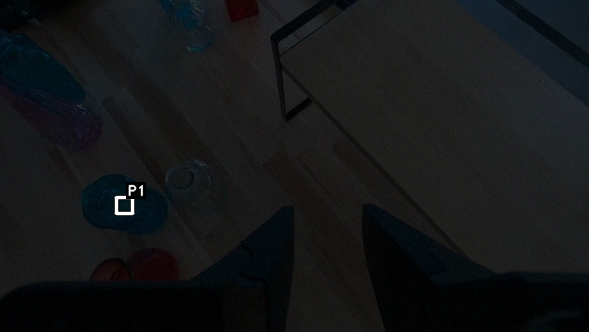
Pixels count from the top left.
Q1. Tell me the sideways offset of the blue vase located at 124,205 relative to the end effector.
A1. 0.209 metres to the left.

